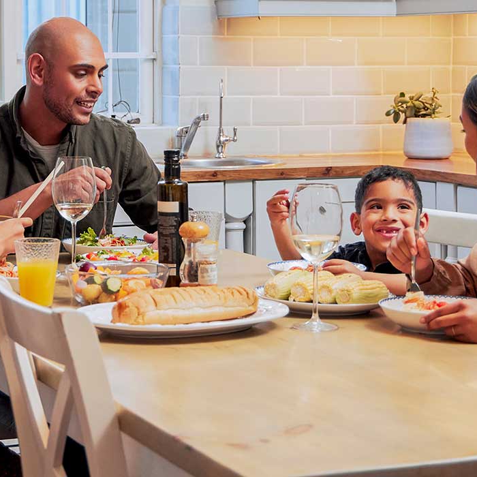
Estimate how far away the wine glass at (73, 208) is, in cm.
212.9
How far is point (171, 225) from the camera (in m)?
2.06
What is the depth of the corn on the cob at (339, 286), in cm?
188.4
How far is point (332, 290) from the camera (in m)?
1.88
